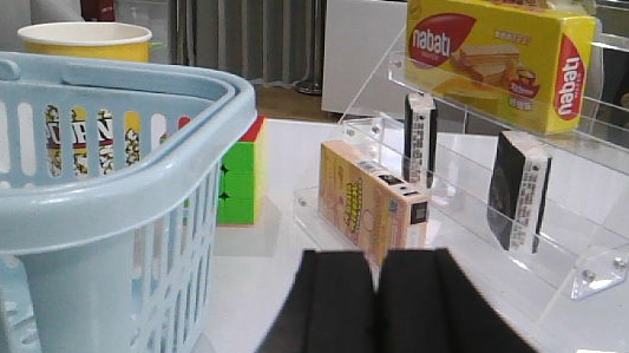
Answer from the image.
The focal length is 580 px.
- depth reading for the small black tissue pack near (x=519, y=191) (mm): 408
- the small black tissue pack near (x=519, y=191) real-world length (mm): 86
